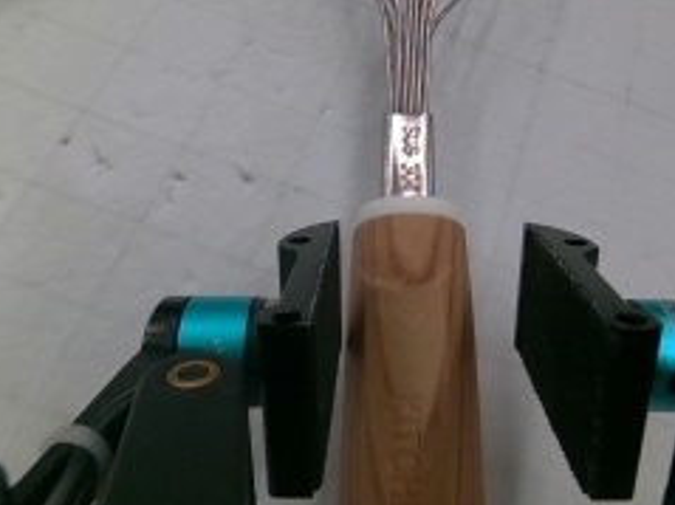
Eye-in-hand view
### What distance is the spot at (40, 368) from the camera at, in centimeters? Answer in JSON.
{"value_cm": 11.4}

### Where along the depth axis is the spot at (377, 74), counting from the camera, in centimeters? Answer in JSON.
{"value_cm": 15.0}

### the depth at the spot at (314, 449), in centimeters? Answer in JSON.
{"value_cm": 7.5}

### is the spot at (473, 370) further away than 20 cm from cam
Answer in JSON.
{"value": false}

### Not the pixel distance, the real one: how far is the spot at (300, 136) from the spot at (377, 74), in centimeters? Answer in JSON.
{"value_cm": 2.7}

